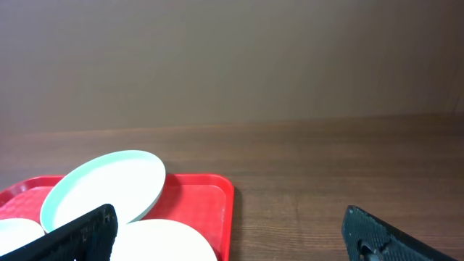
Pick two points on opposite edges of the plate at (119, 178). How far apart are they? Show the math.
True size ≈ 18.1 cm
Edges: (47, 195), (163, 183)
Size in the image = √((163 − 47)² + (195 − 183)²) = 117 px
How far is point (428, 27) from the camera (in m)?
0.494
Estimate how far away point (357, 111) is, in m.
0.589
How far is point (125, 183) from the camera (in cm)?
40.9
